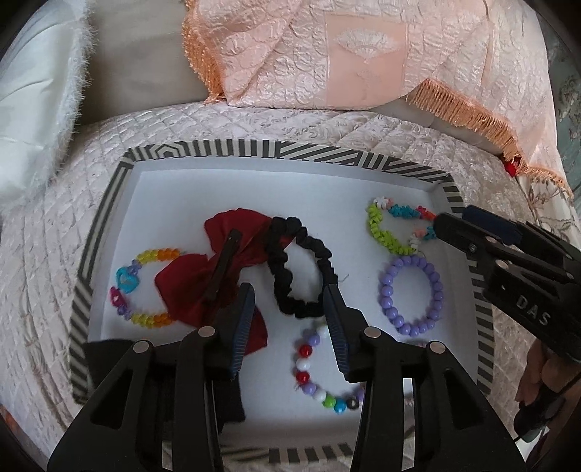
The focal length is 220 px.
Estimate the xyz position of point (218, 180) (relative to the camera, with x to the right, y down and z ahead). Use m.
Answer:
(-0.062, -0.051, 0.191)

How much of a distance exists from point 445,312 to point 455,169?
0.715 feet

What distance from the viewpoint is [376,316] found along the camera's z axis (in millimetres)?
153

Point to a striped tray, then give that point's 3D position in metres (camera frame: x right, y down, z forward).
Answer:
[102, 232], at (-0.153, -0.004, 0.138)

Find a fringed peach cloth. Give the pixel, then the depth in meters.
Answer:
(327, 55), 0.203 meters

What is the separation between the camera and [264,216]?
0.17 metres

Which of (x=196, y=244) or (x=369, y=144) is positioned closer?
(x=196, y=244)

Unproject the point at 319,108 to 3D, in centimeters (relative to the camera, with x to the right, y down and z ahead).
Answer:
(4.3, -17.6, 26.7)

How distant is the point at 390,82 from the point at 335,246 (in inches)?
9.03

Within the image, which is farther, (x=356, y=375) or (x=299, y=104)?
(x=299, y=104)

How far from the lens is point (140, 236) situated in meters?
0.16

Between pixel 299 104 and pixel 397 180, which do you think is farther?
pixel 299 104

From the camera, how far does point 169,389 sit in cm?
6.3

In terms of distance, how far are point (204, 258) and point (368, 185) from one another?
0.16 metres

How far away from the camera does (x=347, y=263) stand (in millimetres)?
170

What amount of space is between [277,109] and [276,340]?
26.9 cm

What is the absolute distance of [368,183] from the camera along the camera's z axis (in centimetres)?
20.5

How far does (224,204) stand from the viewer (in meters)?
0.18

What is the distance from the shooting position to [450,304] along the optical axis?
0.527ft
